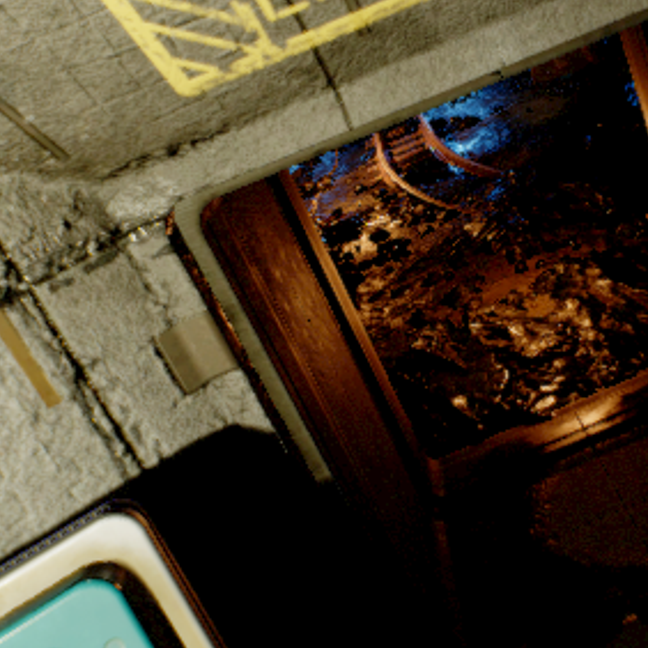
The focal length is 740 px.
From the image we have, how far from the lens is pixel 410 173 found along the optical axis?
1018 cm

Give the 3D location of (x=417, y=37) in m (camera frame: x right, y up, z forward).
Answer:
(0.23, 0.71, 1.72)

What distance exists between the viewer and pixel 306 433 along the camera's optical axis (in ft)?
7.79

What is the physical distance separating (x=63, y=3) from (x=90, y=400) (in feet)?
3.21

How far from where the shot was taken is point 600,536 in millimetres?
3524

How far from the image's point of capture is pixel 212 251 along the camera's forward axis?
214 cm

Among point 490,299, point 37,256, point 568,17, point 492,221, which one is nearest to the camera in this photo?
point 568,17

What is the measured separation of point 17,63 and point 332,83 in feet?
2.23

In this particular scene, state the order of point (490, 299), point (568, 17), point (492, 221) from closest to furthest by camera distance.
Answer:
point (568, 17)
point (490, 299)
point (492, 221)

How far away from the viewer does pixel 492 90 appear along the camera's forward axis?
13134mm

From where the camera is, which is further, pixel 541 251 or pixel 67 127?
pixel 541 251

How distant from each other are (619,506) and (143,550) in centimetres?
271

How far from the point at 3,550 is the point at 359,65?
4.65ft

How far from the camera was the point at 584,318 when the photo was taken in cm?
501

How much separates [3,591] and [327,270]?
2381mm

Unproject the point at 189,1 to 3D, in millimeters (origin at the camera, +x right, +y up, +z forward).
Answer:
(-265, 667, 1497)

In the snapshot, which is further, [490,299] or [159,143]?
[490,299]

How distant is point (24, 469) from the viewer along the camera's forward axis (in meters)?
1.96

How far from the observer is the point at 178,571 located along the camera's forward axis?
1.75 metres

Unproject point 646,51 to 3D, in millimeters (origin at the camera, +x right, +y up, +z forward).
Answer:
(1556, 1312, 3189)

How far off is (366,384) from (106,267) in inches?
83.2

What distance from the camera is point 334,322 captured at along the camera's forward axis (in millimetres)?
3712
